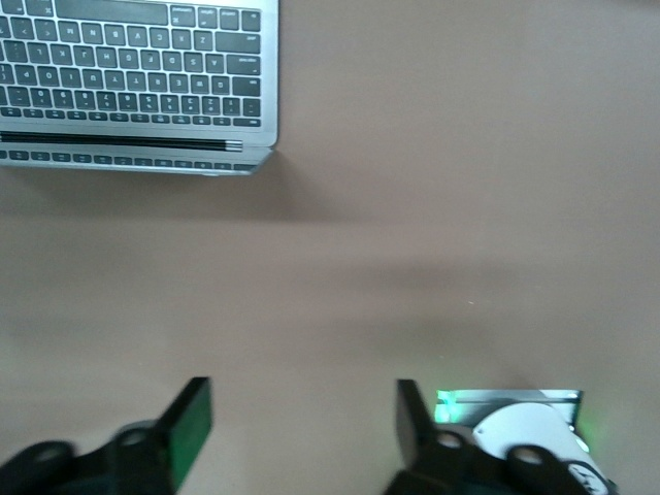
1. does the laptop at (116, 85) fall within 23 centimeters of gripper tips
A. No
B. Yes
A
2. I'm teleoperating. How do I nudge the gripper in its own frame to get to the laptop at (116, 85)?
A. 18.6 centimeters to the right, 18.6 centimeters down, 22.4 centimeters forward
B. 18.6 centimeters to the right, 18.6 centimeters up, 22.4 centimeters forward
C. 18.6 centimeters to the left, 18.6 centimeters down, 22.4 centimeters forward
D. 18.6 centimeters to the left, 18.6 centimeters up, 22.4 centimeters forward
D
